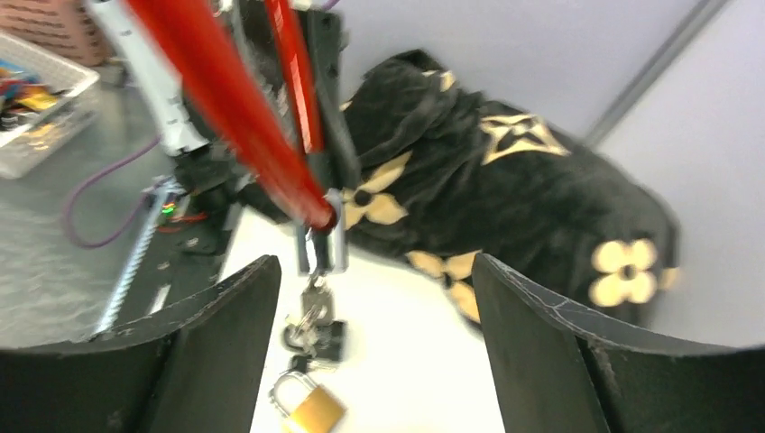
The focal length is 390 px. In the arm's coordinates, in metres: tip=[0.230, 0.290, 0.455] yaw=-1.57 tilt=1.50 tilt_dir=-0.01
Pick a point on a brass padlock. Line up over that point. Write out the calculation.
Brass padlock: pixel (317, 414)
Going straight down, the gripper lands at: (311, 424)
Offset right in the image ≈ 0.006 m
Offset up in the image ≈ 0.010 m
Image right, in the arm's axes = (cos(yaw), sin(yaw)) = (cos(-1.57), sin(-1.57)) = (0.001, -1.000)
Image up, in the arm's axes = (-sin(yaw), cos(yaw)) = (1.000, 0.001)
Move = offset right × image right + offset up × image up = 0.006 × (0.001, -1.000) + 0.010 × (1.000, 0.001) = (0.010, -0.006) m
New position = tip + move = (0.230, 0.290) + (0.010, -0.006) = (0.240, 0.284) m
Distance to move = √(0.010² + (-0.006)²) = 0.012 m
Lined up before the move (within 0.02 m)? 0.012 < 0.02, so yes
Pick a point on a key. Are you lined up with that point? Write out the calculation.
Key: pixel (304, 364)
Going straight down, the gripper lands at: (311, 424)
Offset right in the image ≈ -0.017 m
Offset up in the image ≈ 0.073 m
Image right, in the arm's axes = (cos(yaw), sin(yaw)) = (cos(-1.57), sin(-1.57)) = (0.001, -1.000)
Image up, in the arm's axes = (-sin(yaw), cos(yaw)) = (1.000, 0.001)
Move = offset right × image right + offset up × image up = -0.017 × (0.001, -1.000) + 0.073 × (1.000, 0.001) = (0.073, 0.017) m
New position = tip + move = (0.230, 0.290) + (0.073, 0.017) = (0.303, 0.307) m
Distance to move = √(0.073² + 0.017²) = 0.075 m
Lined up (within 0.02 m)? 0.075 ≥ 0.02, so no
